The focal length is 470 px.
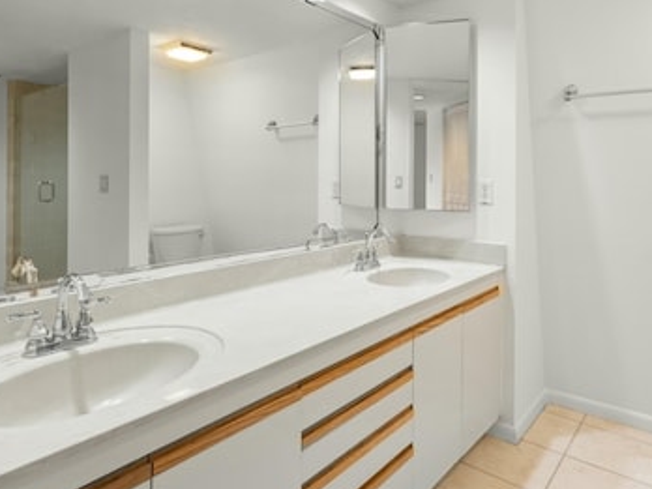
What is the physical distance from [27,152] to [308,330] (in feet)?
2.98

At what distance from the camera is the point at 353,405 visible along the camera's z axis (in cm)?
137

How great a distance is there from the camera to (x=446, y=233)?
2.45 meters

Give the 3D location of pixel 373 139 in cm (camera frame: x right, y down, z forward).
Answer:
(25, -56, 239)

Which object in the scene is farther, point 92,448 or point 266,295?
point 266,295

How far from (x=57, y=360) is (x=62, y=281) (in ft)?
0.70

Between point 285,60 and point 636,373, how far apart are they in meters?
2.18

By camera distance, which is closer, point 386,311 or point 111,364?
point 111,364

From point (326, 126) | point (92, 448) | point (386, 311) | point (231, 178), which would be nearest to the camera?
point (92, 448)

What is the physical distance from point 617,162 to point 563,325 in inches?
34.2

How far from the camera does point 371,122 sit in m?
2.38

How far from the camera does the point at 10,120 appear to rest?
1239mm

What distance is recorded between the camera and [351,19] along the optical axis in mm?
2140

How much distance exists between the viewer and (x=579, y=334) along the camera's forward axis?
2.43 m

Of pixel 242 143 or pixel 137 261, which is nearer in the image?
pixel 137 261

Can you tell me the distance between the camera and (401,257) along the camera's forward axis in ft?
8.37

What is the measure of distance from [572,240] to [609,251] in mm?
168

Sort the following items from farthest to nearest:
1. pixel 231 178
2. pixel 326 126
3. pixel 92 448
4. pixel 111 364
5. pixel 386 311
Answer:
1. pixel 326 126
2. pixel 231 178
3. pixel 386 311
4. pixel 111 364
5. pixel 92 448

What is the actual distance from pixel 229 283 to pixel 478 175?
133cm

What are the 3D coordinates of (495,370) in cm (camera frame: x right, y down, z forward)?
(78, 56, 224)

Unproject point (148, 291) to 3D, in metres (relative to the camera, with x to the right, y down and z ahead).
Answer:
(-0.54, 0.13, 1.48)

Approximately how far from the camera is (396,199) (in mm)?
2451

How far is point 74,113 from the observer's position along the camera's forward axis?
4.37ft
